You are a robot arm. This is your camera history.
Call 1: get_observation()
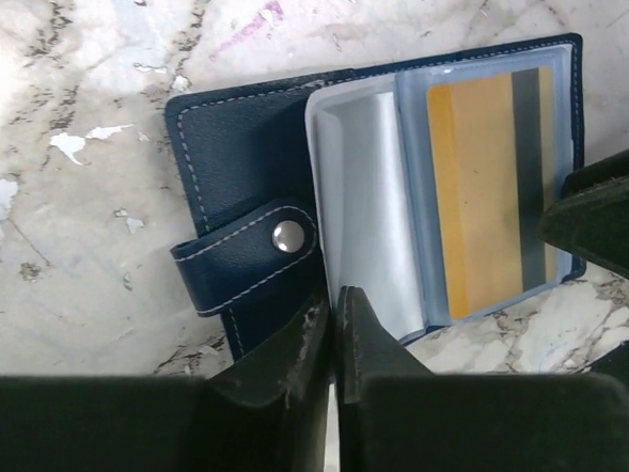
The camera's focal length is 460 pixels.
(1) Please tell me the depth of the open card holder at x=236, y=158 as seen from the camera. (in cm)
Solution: Around 13.9 centimetres.
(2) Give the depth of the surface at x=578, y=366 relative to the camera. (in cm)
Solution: Around 21.8 centimetres.
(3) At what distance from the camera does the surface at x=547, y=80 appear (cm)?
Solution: Around 16.0 centimetres.
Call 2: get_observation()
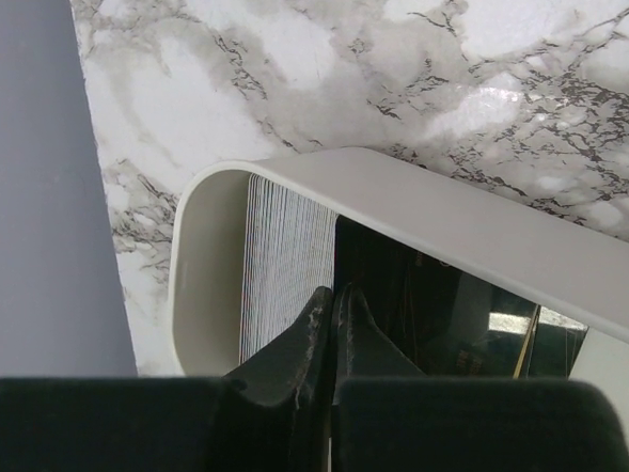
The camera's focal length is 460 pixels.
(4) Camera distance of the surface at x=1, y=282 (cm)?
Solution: Around 32.2 centimetres.
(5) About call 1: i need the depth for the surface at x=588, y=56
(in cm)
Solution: Around 17.6 centimetres.
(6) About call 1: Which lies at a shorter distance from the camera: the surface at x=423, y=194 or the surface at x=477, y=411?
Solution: The surface at x=477, y=411.
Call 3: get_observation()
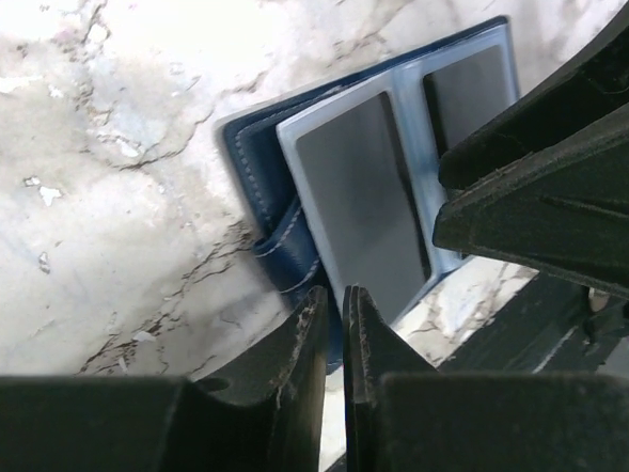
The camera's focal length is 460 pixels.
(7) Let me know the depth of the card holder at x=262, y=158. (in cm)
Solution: Around 15.5 centimetres.
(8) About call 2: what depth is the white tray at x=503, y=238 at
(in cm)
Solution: Around 12.7 centimetres.
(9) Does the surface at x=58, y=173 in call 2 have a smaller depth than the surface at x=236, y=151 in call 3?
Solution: No.
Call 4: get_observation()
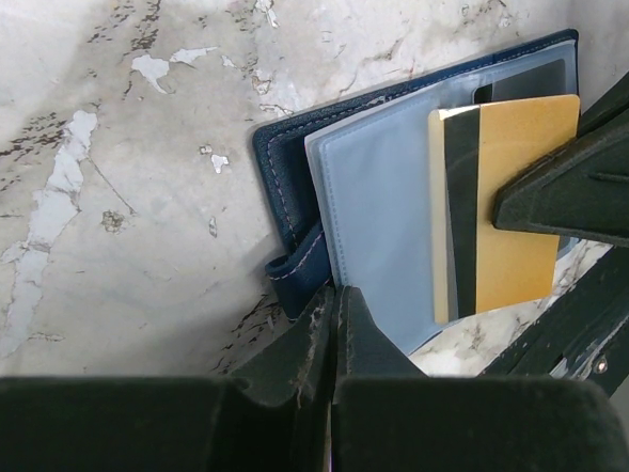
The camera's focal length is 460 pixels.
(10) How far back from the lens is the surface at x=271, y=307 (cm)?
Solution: Around 14.9 centimetres.
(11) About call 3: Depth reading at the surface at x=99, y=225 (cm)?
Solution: Around 13.5 centimetres.
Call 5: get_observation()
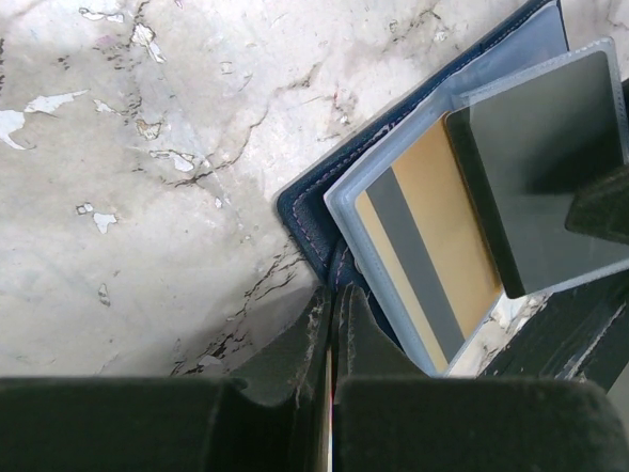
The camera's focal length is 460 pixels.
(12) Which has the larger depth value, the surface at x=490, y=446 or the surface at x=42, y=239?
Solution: The surface at x=42, y=239.
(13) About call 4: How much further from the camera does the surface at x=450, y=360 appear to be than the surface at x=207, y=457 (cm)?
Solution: Around 17.4 centimetres.
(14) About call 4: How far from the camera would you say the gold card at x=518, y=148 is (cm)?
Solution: Around 15.5 centimetres.
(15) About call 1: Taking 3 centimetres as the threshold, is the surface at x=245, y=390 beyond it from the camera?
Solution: Yes.
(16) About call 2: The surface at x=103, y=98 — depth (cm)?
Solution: Around 29.5 centimetres.
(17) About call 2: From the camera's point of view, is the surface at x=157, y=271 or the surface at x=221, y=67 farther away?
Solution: The surface at x=157, y=271.
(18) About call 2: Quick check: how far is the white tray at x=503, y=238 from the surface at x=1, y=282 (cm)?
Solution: Around 32.4 centimetres.
